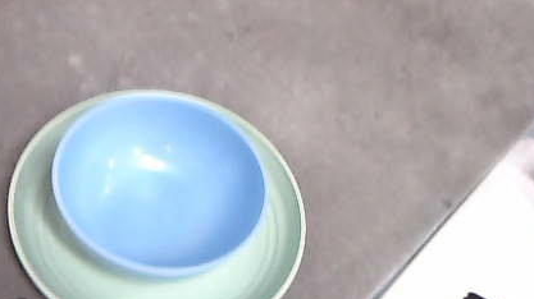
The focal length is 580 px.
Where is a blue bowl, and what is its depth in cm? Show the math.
Location: (158, 179)
Endpoints: (97, 106), (220, 260)
Size in the image = sqrt((220 - 97)**2 + (260 - 106)**2) = 197 px
Real size ~ 13.7 cm
Distance from the camera = focal length * real size / size in the image = 580 * 13.7 / 197 = 40.3 cm
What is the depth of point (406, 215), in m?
0.485
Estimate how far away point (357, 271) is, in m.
0.441
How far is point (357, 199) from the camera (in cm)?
48.0
